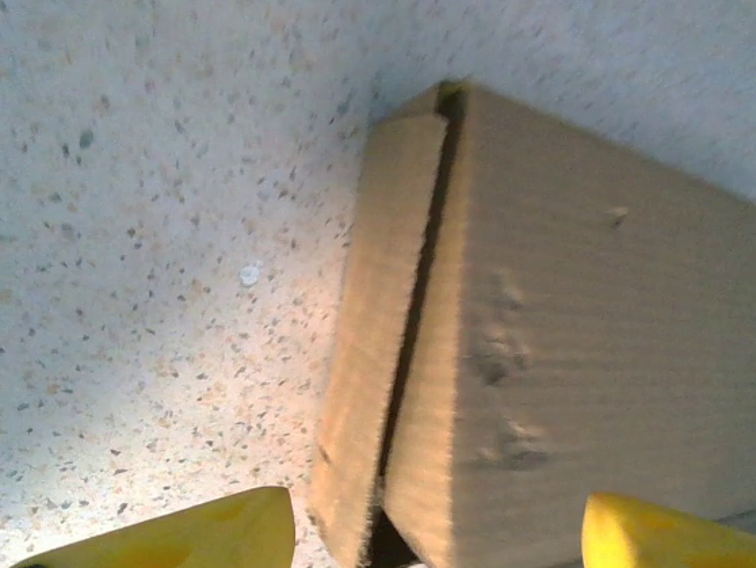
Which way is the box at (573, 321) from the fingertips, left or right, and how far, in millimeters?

48 millimetres right.

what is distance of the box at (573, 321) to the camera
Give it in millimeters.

About 190 millimetres.

